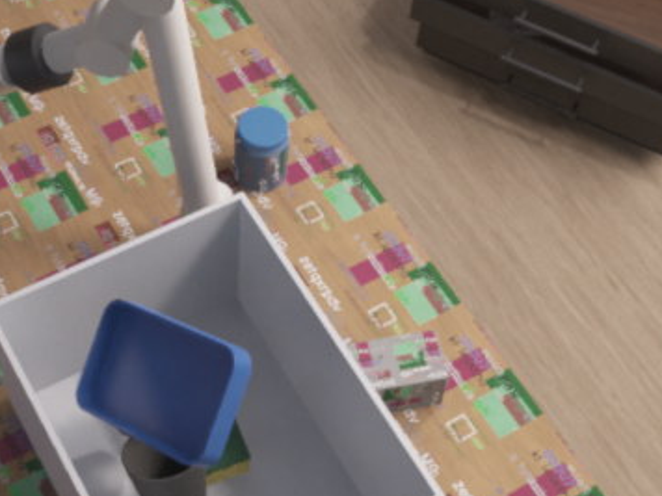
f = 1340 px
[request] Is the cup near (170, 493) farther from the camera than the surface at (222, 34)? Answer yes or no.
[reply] no
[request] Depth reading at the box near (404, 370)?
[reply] 1.52 m or so.
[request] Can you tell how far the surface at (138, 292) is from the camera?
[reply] It's roughly 1.49 m from the lens.
